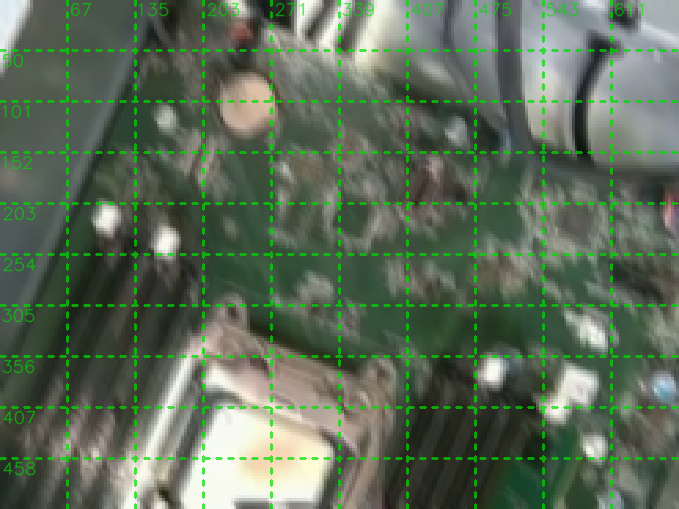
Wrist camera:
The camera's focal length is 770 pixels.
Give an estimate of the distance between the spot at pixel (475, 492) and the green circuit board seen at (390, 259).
Around 8.5 centimeters

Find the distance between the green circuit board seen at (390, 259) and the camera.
Around 27.1 centimeters

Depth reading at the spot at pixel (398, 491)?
Around 26.8 centimeters

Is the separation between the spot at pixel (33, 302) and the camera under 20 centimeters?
No

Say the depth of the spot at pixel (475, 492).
Around 27.0 centimeters

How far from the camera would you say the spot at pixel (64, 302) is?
Around 24.9 centimeters

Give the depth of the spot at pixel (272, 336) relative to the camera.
Around 26.3 centimeters

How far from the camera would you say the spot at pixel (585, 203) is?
Around 28.4 centimeters

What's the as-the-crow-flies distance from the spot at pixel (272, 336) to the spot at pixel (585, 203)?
Around 12.0 centimeters

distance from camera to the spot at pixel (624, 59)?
Around 29.8 centimeters

